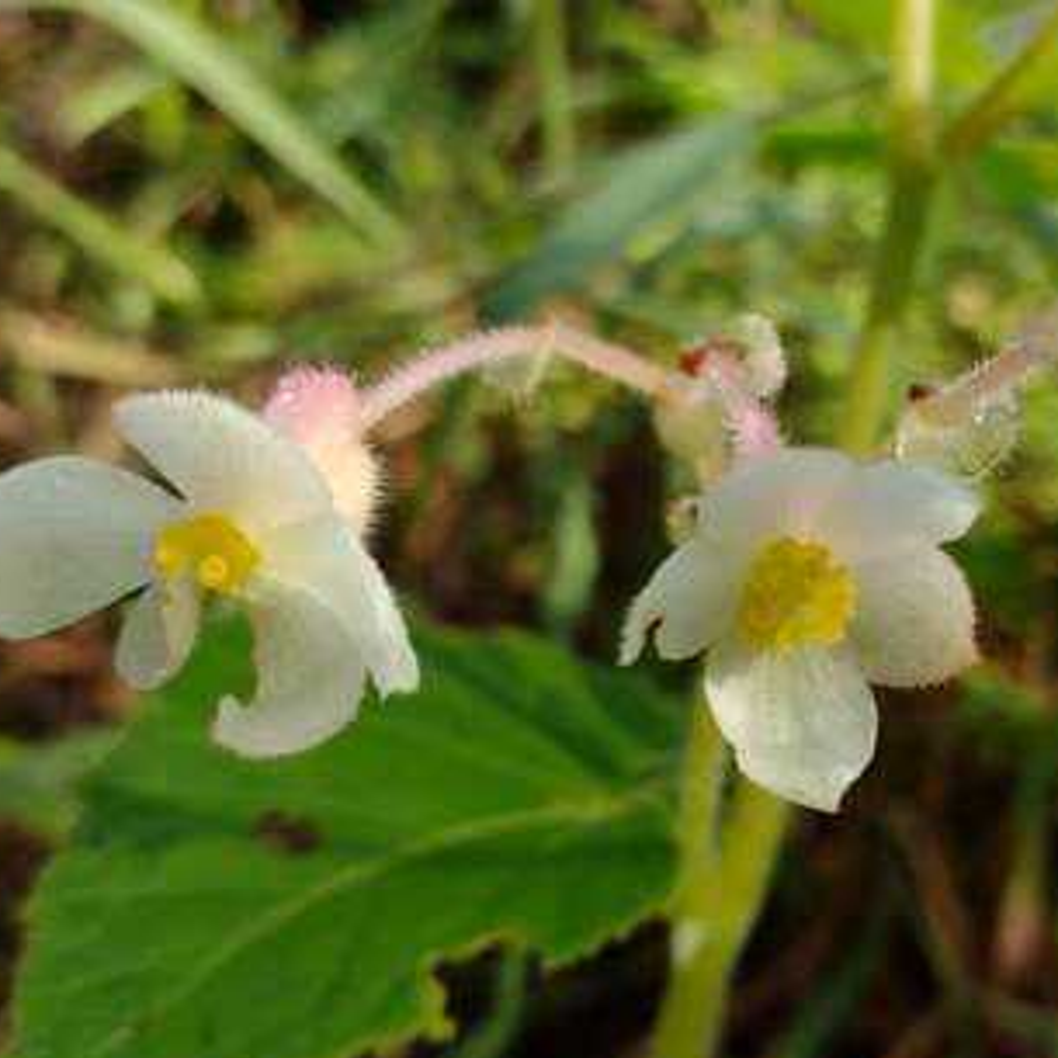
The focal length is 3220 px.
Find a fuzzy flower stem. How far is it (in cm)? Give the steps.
Position in the image: (515, 352)
Opposite edges: (365, 393), (678, 376)
Size in the image = sqrt((678 - 365)^2 + (393 - 376)^2) = 313 px
Real size: about 1.6 cm
Distance from the camera = focal length * real size / size in the image = 3220 * 1.6 / 313 = 16.5 cm
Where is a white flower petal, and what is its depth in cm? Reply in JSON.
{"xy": [39, 546], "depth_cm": 16.0}
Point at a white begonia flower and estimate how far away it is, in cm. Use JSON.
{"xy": [182, 560], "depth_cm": 16.1}
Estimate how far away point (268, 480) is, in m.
0.158
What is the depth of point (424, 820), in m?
0.192
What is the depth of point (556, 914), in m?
0.185
